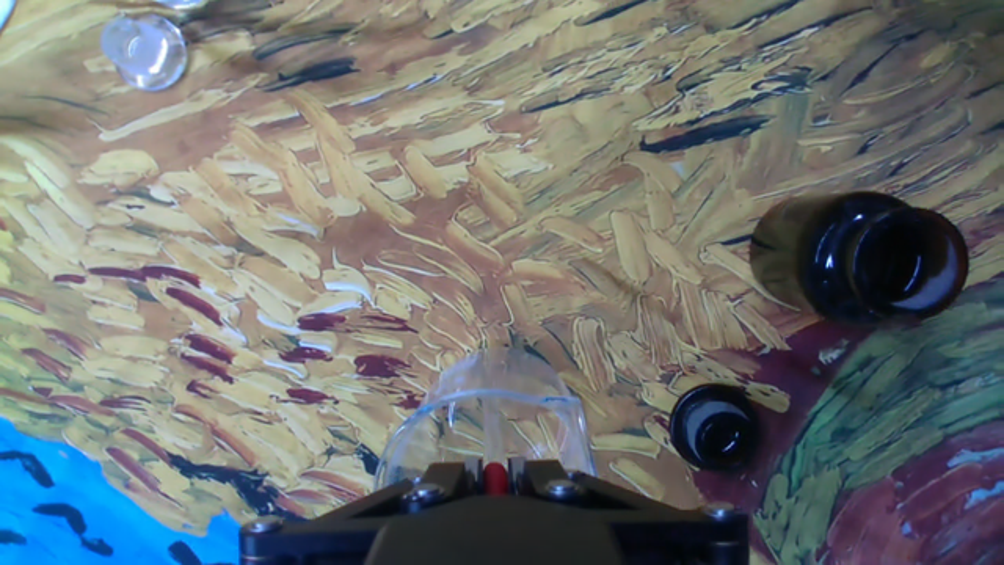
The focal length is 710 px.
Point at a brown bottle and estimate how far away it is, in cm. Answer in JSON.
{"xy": [858, 258], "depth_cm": 26.1}
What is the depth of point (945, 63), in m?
0.350
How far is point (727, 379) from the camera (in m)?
0.366
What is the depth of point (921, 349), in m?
0.363
